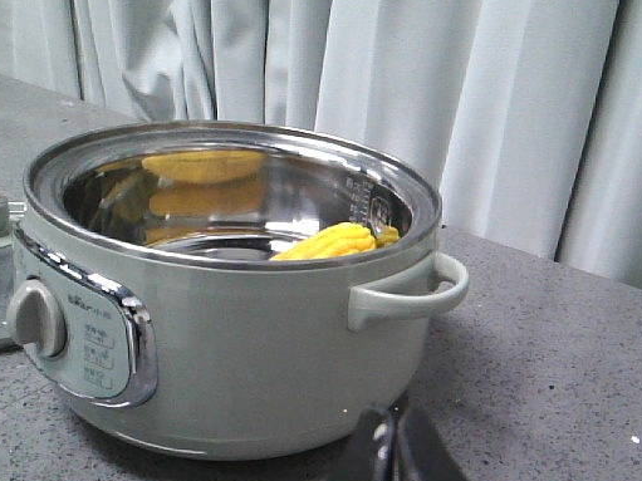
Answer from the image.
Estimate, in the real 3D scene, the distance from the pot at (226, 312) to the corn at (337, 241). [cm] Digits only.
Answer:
14.0
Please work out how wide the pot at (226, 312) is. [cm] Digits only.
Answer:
22.5
